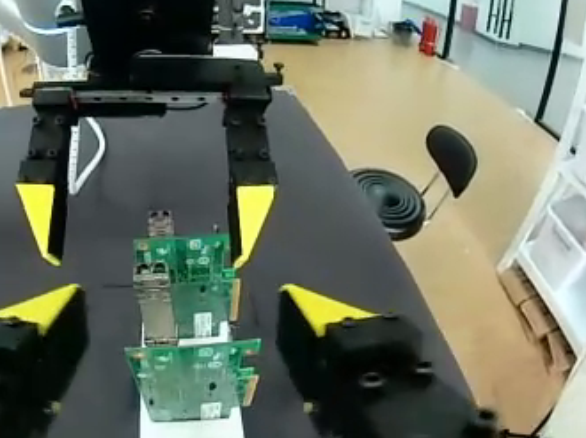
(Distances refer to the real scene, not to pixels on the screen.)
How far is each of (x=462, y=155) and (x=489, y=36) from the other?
324.8 centimetres

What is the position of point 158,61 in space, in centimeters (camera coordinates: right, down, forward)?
(-7.0, -8.5, 17.9)

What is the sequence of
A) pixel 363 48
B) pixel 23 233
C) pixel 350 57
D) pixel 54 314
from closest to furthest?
pixel 54 314
pixel 23 233
pixel 350 57
pixel 363 48

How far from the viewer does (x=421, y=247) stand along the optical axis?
1.547 metres

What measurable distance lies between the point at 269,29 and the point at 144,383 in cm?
360.4

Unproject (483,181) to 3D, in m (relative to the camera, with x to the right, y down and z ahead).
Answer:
(1.127, -0.164, 1.979)

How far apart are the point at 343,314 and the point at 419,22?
482.1 centimetres

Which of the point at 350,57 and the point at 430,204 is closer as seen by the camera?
the point at 430,204

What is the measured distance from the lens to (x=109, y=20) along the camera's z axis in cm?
14.9

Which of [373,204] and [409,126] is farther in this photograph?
[409,126]

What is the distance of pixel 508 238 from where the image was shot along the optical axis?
64.66 inches

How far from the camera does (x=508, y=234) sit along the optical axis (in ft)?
5.470

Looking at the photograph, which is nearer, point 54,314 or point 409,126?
point 54,314

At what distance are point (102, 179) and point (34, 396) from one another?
1.551 ft

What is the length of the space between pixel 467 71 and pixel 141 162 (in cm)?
399.1

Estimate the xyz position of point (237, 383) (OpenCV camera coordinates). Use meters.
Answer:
(-0.028, 0.099, 0.207)

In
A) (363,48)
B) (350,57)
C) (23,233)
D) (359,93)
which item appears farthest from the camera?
(363,48)

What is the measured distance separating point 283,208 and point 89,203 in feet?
0.830

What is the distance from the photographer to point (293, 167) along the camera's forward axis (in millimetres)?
555

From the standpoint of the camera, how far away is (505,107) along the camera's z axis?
2.939 metres

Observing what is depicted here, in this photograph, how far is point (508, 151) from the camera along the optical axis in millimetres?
2302

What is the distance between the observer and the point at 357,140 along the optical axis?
2136 mm

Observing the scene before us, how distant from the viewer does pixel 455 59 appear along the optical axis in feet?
12.510
